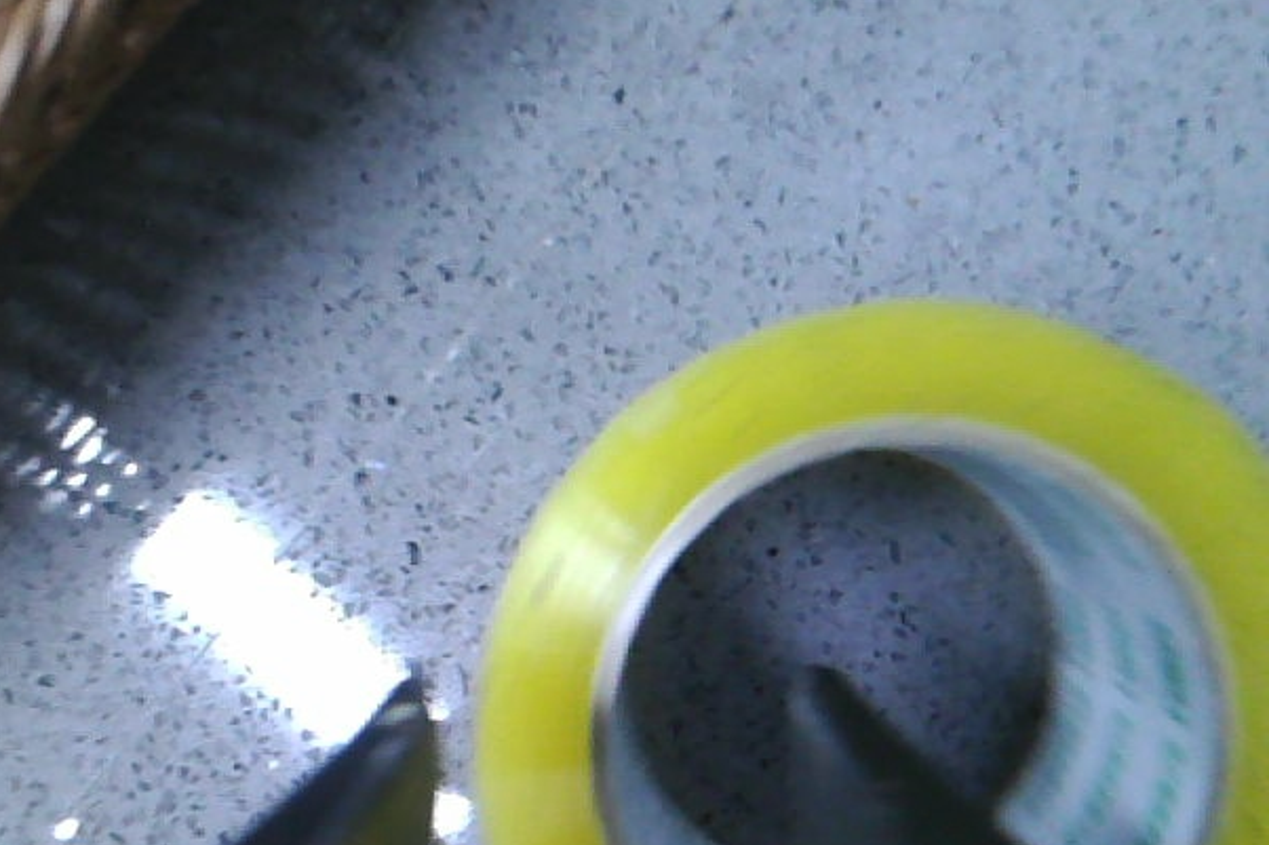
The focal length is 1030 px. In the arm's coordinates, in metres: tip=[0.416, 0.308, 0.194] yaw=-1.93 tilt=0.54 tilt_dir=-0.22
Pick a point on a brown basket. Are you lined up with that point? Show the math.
Brown basket: pixel (20, 57)
Where the gripper would land: (620, 733)
Error right in the image ≈ -0.073 m
Error up in the image ≈ 0.088 m
Image right, in the arm's axes = (cos(yaw), sin(yaw)) = (cos(-1.93), sin(-1.93)) = (-0.352, -0.936)
Image up, in the arm's axes = (-sin(yaw), cos(yaw)) = (0.936, -0.352)
Move = error right × image right + error up × image up = -0.073 × (-0.352, -0.936) + 0.088 × (0.936, -0.352) = (0.108, 0.037) m
Goal = tip + move = (0.416, 0.308) + (0.108, 0.037) = (0.524, 0.345) m
Length of the move = √(0.108² + 0.037²) = 0.114 m
Lined up (within 0.02 m)? 0.114 ≥ 0.02, so no
